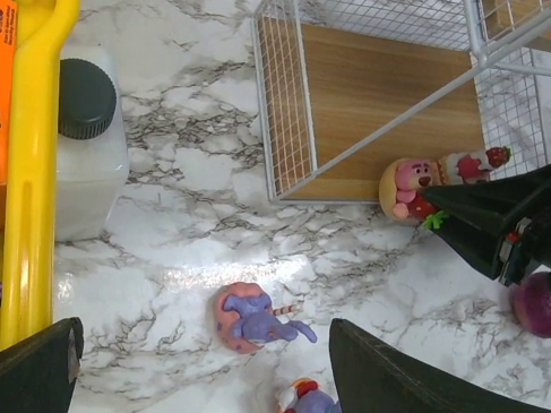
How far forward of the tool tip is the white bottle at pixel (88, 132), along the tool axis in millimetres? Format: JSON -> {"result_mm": 109}
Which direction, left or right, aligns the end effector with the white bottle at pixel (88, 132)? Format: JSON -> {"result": "left"}
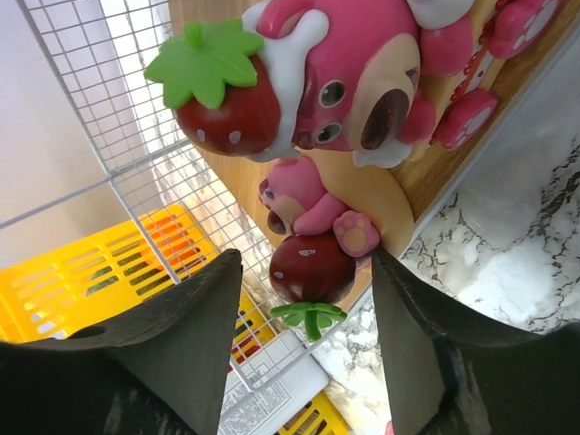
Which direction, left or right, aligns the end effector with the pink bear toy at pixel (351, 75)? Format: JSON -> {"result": "right"}
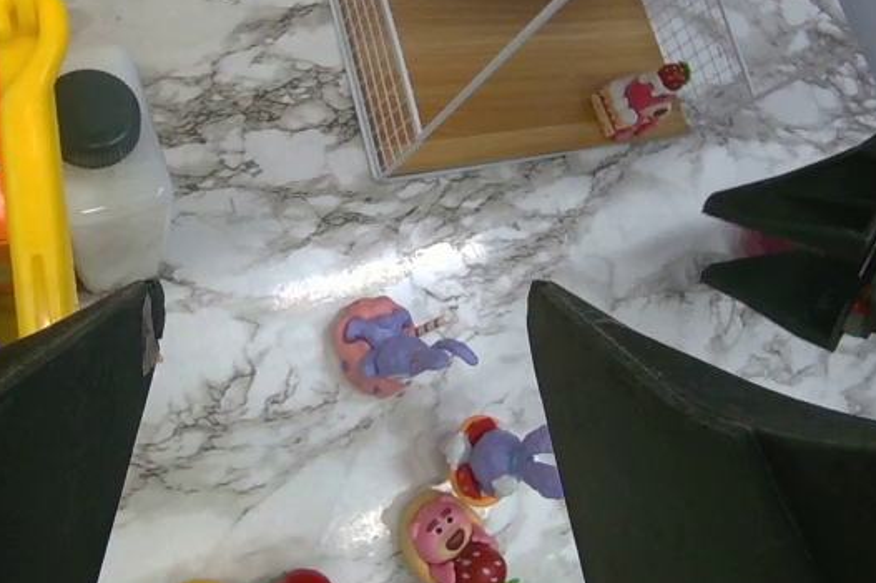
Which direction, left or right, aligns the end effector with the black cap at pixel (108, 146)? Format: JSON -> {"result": "left"}
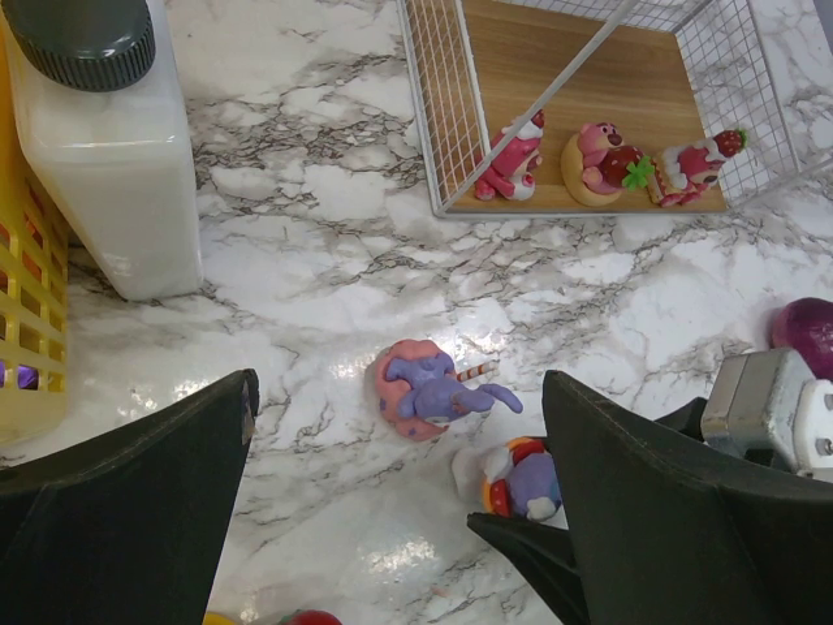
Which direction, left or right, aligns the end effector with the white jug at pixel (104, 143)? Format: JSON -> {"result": "left"}
